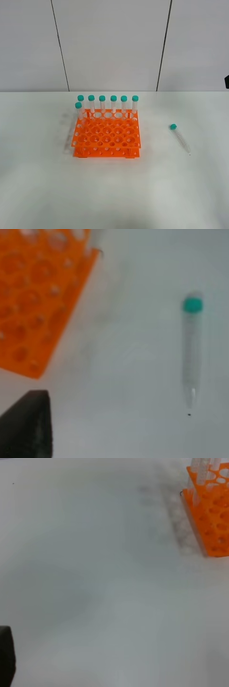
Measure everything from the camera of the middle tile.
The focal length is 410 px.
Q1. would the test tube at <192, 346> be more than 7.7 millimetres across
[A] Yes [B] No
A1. A

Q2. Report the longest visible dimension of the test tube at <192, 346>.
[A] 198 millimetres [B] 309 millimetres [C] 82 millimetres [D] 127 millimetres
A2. D

